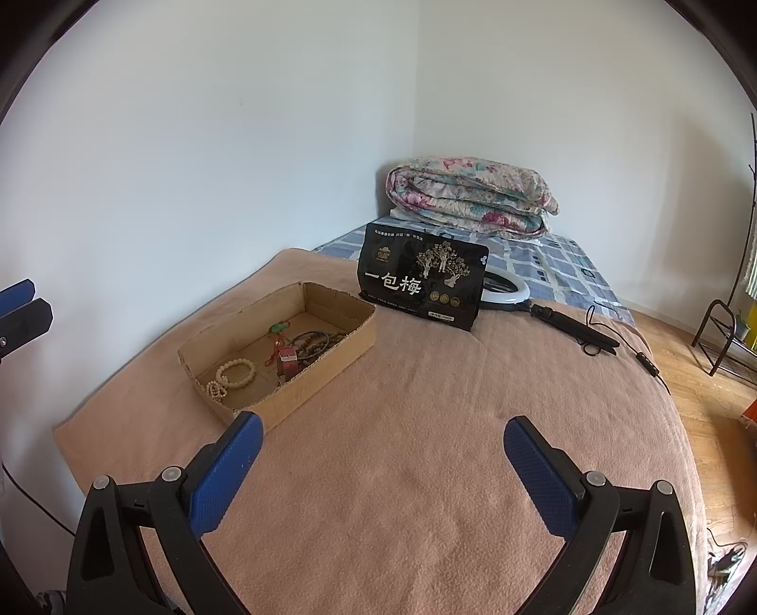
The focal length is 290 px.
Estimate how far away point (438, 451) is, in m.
0.302
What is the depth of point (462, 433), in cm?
32.0
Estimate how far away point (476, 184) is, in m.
1.046
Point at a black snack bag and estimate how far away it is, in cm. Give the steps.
Location: (421, 274)
Edges: (412, 313), (430, 233)
Size in pixels = sqrt((430 - 412)**2 + (313 - 233)**2) = 82 px
Real size ~ 14.9 cm
Distance = focal length * real size / size in pixels = 290 * 14.9 / 82 = 52.7 cm
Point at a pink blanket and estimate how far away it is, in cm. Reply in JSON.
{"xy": [384, 498], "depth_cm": 25.3}
